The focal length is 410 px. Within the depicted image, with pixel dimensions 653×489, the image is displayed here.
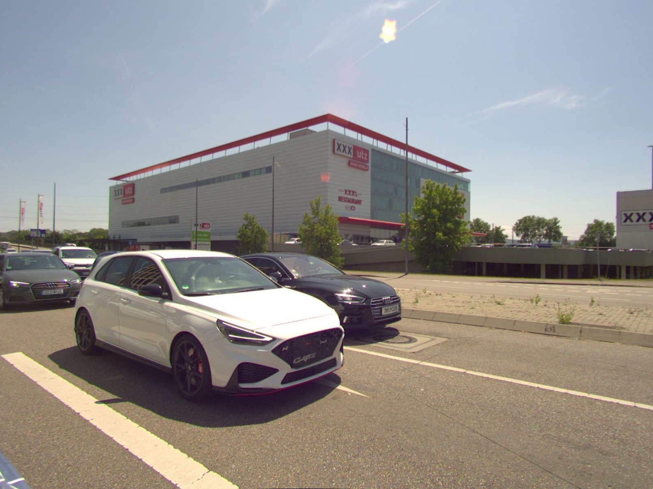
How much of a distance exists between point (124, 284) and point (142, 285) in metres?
0.66

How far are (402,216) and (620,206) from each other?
51.9 feet

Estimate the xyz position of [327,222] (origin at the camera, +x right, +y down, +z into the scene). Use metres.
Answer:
(0.04, -2.32, 43.23)

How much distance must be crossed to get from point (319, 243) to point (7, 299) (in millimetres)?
33791

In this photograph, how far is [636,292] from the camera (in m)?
18.3

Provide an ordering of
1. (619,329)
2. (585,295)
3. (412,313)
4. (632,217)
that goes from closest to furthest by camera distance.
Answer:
1. (619,329)
2. (412,313)
3. (585,295)
4. (632,217)

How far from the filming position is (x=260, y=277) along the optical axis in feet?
17.7

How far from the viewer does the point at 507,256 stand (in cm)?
3445

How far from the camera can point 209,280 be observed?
19.1ft

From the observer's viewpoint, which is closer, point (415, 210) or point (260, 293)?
point (260, 293)

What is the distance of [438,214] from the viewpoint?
3300cm

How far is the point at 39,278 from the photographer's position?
380 inches

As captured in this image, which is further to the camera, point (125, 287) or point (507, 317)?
point (507, 317)

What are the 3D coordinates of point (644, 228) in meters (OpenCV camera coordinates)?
(22.78, -1.09, 30.40)

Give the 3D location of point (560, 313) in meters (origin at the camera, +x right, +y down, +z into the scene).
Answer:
(4.71, 1.36, 8.46)

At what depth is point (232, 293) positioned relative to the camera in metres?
4.73

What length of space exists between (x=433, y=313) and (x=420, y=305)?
1.02m

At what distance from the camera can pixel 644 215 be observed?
3039 cm

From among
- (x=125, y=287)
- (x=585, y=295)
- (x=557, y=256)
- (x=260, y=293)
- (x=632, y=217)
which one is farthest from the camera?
(x=557, y=256)

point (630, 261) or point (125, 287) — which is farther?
point (630, 261)

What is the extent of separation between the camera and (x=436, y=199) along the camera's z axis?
35.5 m

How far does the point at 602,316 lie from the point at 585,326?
1.74 m

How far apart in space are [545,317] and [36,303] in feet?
36.6
